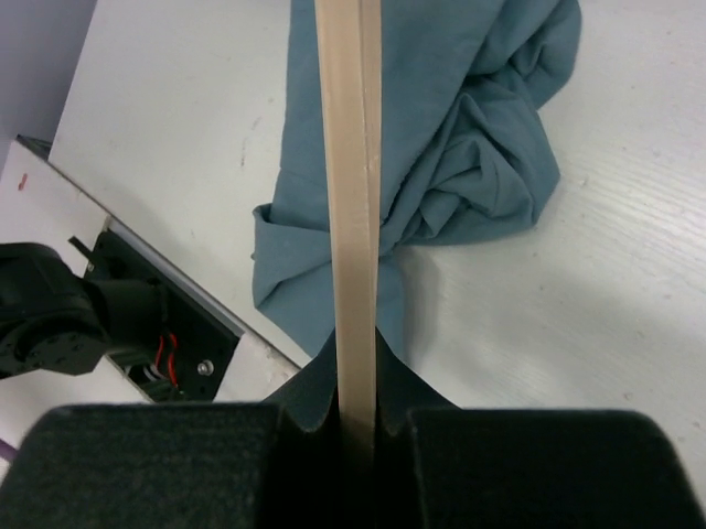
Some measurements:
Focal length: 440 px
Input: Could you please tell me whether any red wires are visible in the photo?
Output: Yes, there are red wires visible.
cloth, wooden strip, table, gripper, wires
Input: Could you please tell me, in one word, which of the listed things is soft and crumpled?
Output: Cloth
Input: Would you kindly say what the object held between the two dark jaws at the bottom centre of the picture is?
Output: It is a long, pale beige strip that looks like wood.
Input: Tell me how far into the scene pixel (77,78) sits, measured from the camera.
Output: Approximately 18.1 inches
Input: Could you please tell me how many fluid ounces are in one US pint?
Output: 16 US fluid ounces
